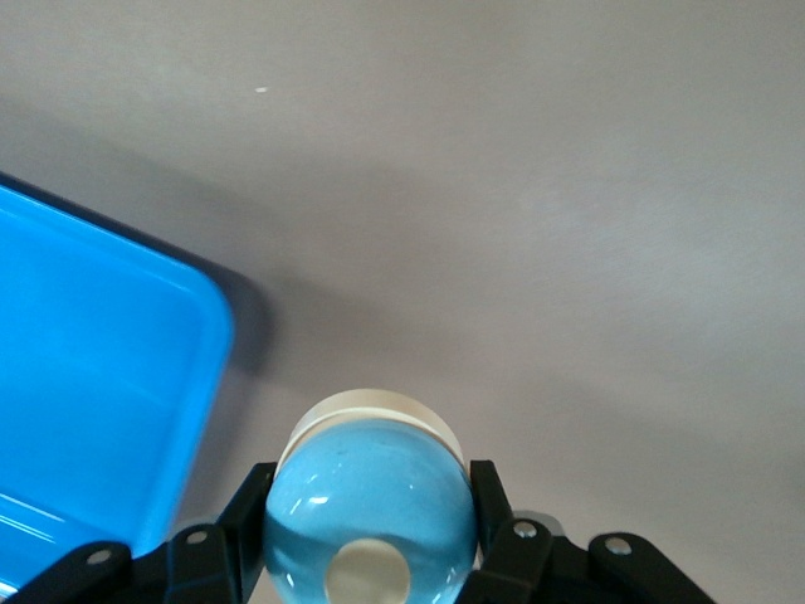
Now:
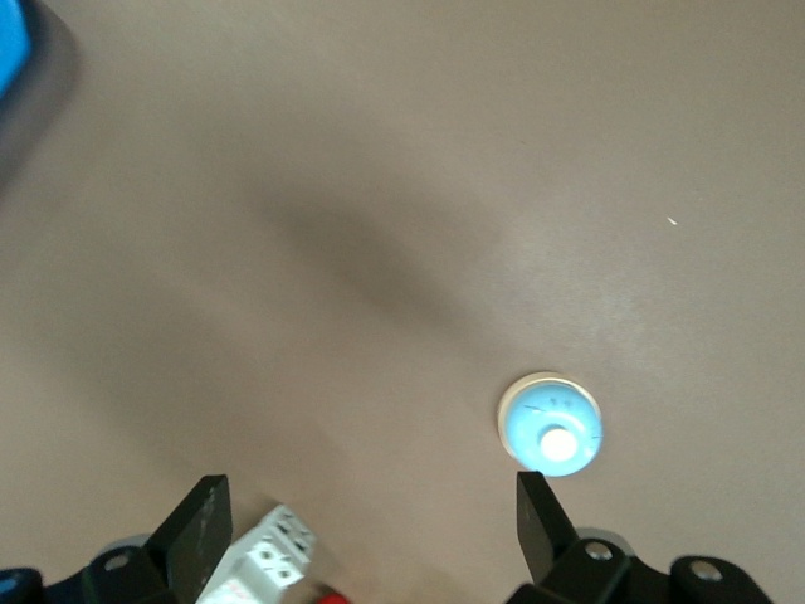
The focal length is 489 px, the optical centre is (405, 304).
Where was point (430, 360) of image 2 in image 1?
[745, 481]
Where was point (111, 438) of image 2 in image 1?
out of view
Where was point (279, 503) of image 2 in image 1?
out of view
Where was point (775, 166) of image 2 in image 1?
out of view
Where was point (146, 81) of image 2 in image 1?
[345, 304]
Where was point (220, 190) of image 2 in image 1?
[461, 386]
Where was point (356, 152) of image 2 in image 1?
[599, 301]
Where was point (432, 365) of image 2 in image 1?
[748, 486]
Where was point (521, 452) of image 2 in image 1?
out of view
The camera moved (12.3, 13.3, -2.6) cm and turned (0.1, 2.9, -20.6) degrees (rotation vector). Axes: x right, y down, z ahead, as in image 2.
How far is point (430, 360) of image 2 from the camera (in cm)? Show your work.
Same point in image 1: (745, 481)
Lens distortion: small
Without the rotation = (745, 481) rotated by (-0.1, -2.9, 20.6) degrees = (630, 578)
Parallax in y = 578 − 360 = 218 px
Pixels from centre = 578 − 304 = 274 px
Depth = (focal length × move down − pixels from centre × move ahead) ÷ parallax = (489 × 13.3 − 274 × (-2.6)) ÷ 218 = (6503.7 − (-712.4)) ÷ 218 = 7216.1 ÷ 218 = 33.1 cm
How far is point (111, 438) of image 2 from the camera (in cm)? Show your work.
Same point in image 1: out of view, so can't triangulate
Estimated depth ≈ 36.0 cm
